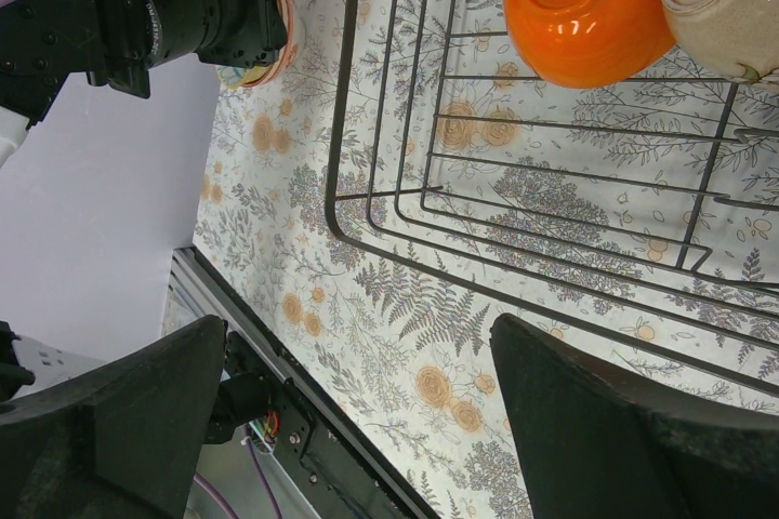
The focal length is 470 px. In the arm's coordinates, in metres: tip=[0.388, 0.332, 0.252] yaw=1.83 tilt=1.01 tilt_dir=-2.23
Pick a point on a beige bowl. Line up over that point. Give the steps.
Beige bowl: at (752, 32)
Where the gripper would land: (607, 256)
Error right in the image ~ 0.079 m
Error up in the image ~ 0.101 m
Image right, in the arm's axes = (cos(yaw), sin(yaw)) = (cos(1.83), sin(1.83)) = (-0.256, 0.967)
Image up, in the arm's axes = (-sin(yaw), cos(yaw)) = (-0.967, -0.256)
Move = error right * image right + error up * image up = 0.079 * (-0.256, 0.967) + 0.101 * (-0.967, -0.256) = (-0.118, 0.051) m
New position = tip + move = (0.388, 0.332) + (-0.118, 0.051) = (0.270, 0.383) m
Distance to move = sqrt((-0.118)**2 + 0.051**2) = 0.129 m
Lined up before the move (within 0.02 m)? 0.129 >= 0.02, so no
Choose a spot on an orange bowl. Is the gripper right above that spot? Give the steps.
Orange bowl: at (584, 37)
Where the gripper would land: (607, 256)
Error right in the image ~ 0.002 m
Error up in the image ~ 0.129 m
Image right, in the arm's axes = (cos(yaw), sin(yaw)) = (cos(1.83), sin(1.83)) = (-0.256, 0.967)
Image up, in the arm's axes = (-sin(yaw), cos(yaw)) = (-0.967, -0.256)
Move = error right * image right + error up * image up = 0.002 * (-0.256, 0.967) + 0.129 * (-0.967, -0.256) = (-0.125, -0.031) m
New position = tip + move = (0.388, 0.332) + (-0.125, -0.031) = (0.263, 0.301) m
Distance to move = sqrt((-0.125)**2 + (-0.031)**2) = 0.129 m
Lined up (within 0.02 m)? 0.129 >= 0.02, so no
